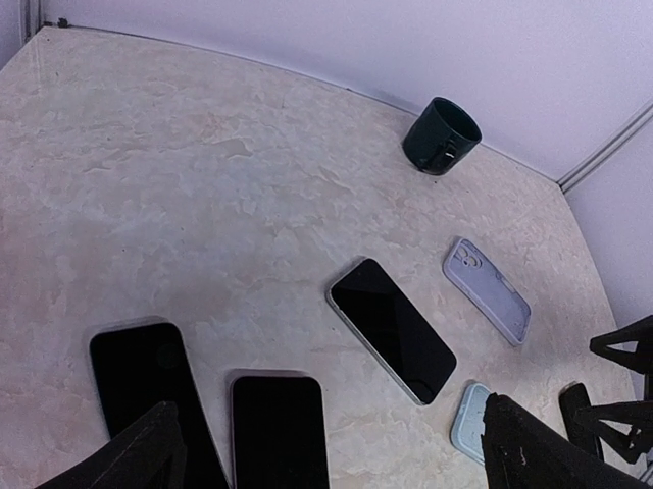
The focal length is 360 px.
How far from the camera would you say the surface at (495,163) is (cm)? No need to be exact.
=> Approximately 64 cm.
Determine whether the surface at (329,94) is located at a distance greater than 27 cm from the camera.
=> yep
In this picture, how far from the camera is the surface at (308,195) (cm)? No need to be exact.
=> 38 cm.
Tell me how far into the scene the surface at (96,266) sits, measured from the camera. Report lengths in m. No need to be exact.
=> It's roughly 0.25 m from the lens.
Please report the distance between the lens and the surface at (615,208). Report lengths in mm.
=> It's roughly 681 mm from the lens.
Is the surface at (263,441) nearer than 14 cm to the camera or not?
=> nope
